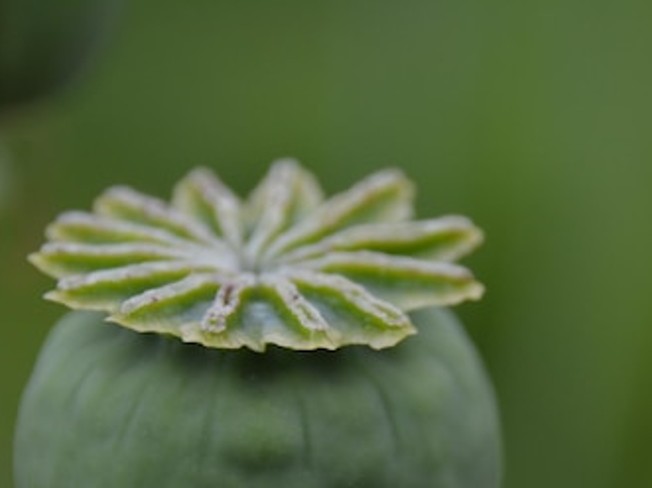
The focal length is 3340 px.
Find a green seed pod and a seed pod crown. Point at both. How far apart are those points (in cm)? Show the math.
Green seed pod: pixel (260, 427), depth ≈ 23.1 cm
Seed pod crown: pixel (262, 262), depth ≈ 24.1 cm
Gap across the image ≈ 1.2 cm
Depth gap = 24.1 - 23.1 = 1.0 cm
Total distance = √(gap across the image² + depth gap²) = √(1.2² + 1.0²) = 1.6 cm
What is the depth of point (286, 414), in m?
0.232
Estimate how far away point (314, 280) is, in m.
0.233
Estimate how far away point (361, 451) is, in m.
0.234
